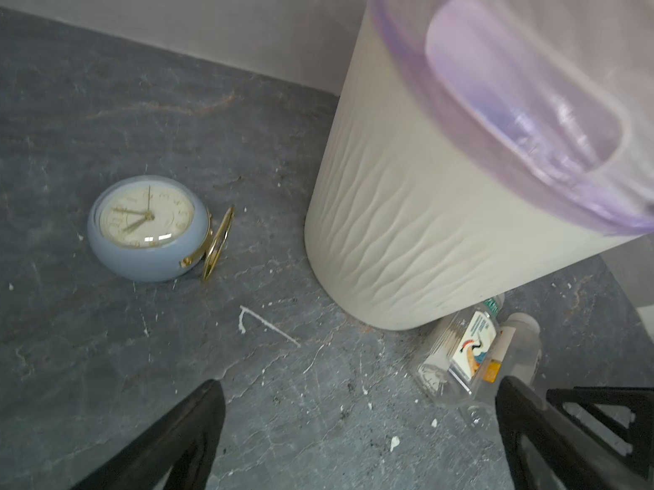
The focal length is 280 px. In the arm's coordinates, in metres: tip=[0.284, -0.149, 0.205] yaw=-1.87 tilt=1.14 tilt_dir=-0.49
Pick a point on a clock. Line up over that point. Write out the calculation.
Clock: pixel (147, 226)
Spot straight below the gripper: (273, 436)
Gap right in the picture ≈ -0.136 m
Gap up in the picture ≈ 0.136 m
Picture right, in the arm's axes = (cos(yaw), sin(yaw)) = (cos(-1.87), sin(-1.87)) = (-0.295, -0.956)
Picture up, in the arm's axes = (-sin(yaw), cos(yaw)) = (0.956, -0.295)
Move = gap right * picture right + gap up * picture up = -0.136 * (-0.295, -0.956) + 0.136 * (0.956, -0.295) = (0.170, 0.090) m
New position = tip + move = (0.284, -0.149) + (0.170, 0.090) = (0.454, -0.059) m
Length of the move = sqrt(0.170^2 + 0.090^2) = 0.192 m
Lined up already (within 0.02 m)? 0.192 >= 0.02, so no
